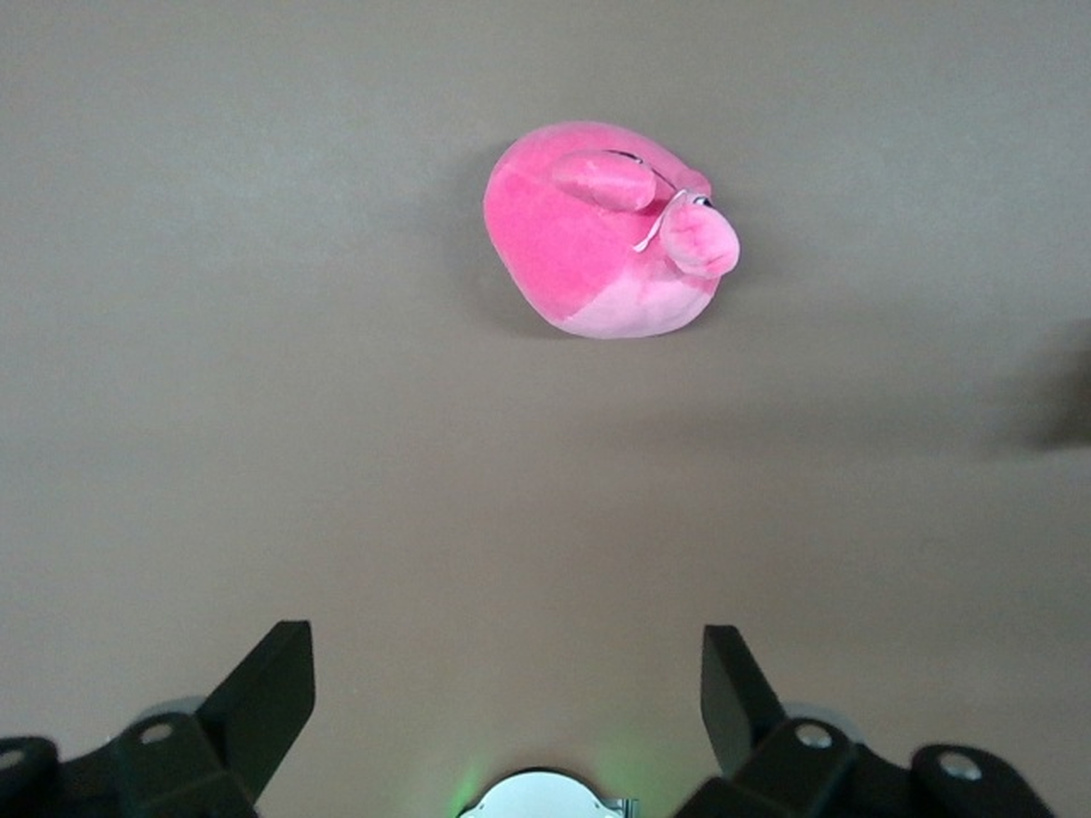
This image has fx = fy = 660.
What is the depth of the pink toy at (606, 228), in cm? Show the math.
True span ≈ 14.4 cm
Edge pixels: (545, 317), (662, 147)
Span in the image = sqrt((662 - 545)^2 + (317 - 147)^2) = 206 px
Depth = focal length * true span / span in the image = 660 * 14.4 / 206 = 46.1 cm
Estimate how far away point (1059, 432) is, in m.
0.605
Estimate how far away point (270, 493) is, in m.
0.631
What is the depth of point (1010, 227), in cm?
56.2
